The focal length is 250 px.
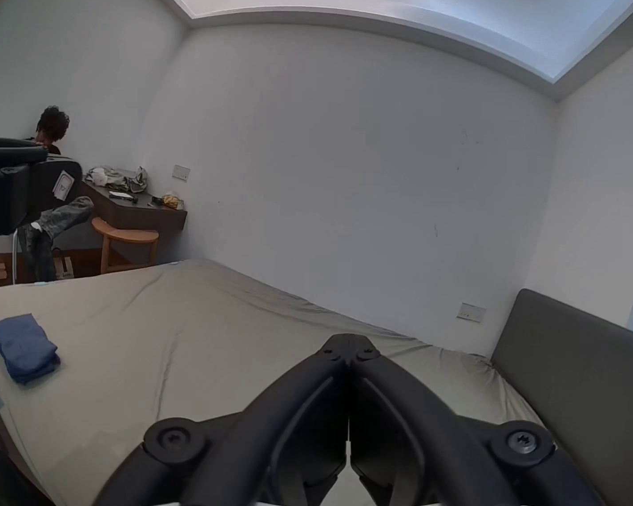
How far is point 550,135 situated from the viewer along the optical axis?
103.4 cm

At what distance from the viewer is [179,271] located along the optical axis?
4.257ft

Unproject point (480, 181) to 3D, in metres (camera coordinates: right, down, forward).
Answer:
(0.944, -0.408, 1.210)

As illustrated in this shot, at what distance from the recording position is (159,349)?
2.210 ft

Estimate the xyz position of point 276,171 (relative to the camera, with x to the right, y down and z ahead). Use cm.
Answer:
(-25.7, -49.6, 150.2)

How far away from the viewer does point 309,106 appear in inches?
55.76

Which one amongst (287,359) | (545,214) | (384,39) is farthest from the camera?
(384,39)

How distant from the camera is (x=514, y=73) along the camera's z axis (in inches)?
39.39

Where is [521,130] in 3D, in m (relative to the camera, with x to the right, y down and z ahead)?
(1.278, -0.764, 1.093)

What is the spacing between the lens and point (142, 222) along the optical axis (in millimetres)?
1324

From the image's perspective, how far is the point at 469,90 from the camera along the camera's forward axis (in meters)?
1.154

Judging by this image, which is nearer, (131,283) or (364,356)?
(364,356)

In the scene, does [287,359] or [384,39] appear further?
[384,39]

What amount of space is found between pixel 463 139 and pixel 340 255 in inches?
39.93

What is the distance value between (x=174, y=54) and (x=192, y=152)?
1.182 meters

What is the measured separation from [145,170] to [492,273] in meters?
2.627

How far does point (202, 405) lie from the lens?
0.548 meters

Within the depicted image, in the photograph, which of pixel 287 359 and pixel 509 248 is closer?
pixel 287 359

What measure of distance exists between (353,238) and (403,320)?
0.568m

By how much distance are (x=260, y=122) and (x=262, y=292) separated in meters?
1.078

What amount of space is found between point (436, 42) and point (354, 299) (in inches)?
68.91

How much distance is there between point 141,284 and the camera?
3.202 feet

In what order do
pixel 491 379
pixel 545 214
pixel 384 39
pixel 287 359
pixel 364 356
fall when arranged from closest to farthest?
pixel 364 356 < pixel 287 359 < pixel 491 379 < pixel 545 214 < pixel 384 39
